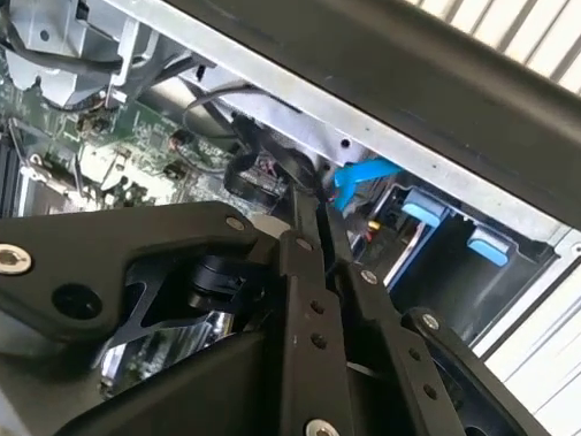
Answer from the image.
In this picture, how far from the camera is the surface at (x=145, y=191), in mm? Looks like 391 millimetres.
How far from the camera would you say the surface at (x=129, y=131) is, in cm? Close to 38 centimetres.
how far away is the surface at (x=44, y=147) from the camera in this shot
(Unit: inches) It's roughly 16 inches from the lens.
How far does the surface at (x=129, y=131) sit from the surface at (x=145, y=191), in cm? Estimated: 5 centimetres.
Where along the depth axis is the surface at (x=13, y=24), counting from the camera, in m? Maybe 0.26 metres.
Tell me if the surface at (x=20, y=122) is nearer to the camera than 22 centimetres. no
